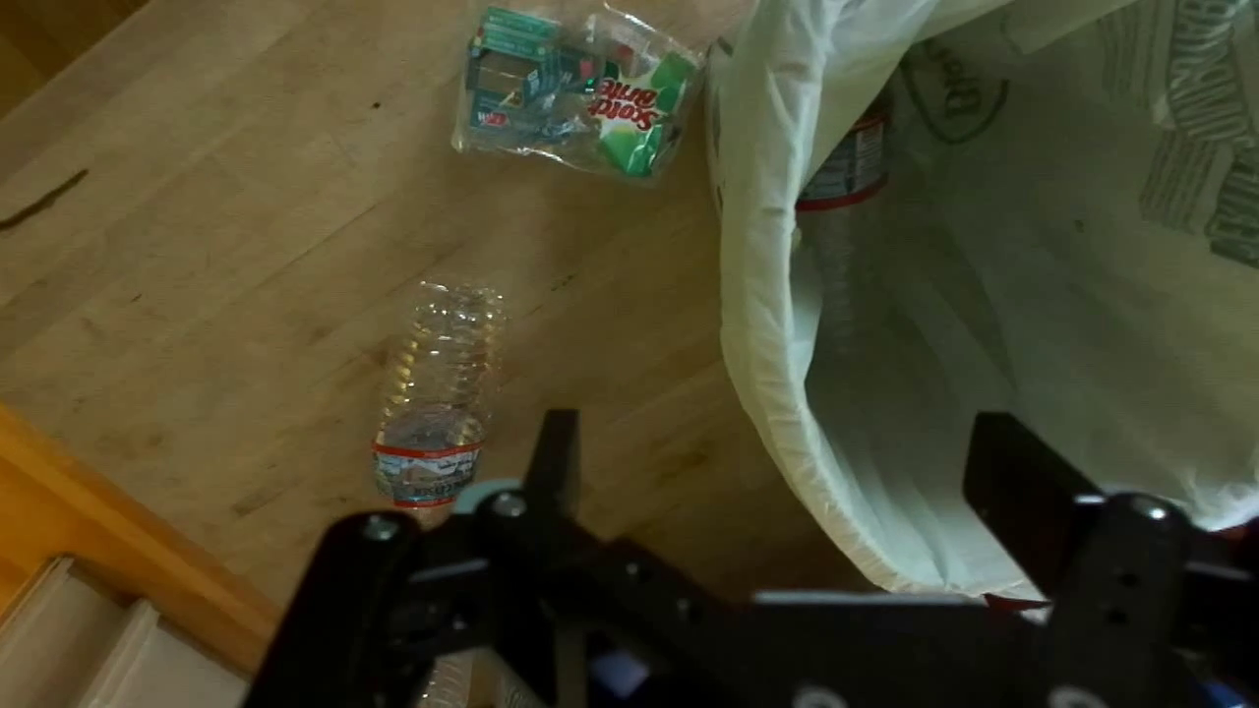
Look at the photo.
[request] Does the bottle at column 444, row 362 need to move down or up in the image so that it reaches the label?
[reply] Down
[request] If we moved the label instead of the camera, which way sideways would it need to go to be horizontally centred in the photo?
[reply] Right
